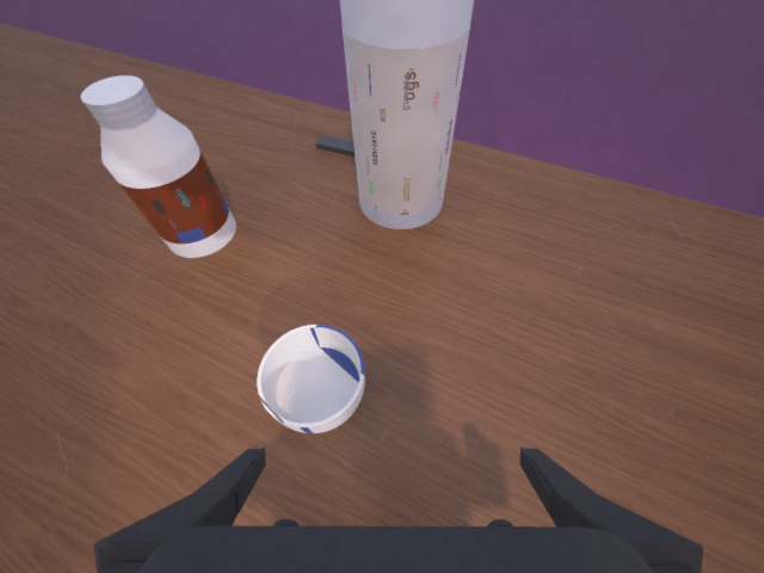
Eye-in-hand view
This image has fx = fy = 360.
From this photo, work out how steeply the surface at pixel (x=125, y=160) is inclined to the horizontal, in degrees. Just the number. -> 59
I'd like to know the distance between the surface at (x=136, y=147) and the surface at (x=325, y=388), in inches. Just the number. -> 7
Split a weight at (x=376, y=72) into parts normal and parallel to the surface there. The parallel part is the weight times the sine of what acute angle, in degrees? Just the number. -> 90
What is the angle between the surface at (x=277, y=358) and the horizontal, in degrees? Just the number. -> 86
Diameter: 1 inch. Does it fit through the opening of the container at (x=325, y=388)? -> yes
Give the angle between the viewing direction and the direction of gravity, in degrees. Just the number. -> 35
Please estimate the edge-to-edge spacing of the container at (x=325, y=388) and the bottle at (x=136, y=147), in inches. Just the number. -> 4
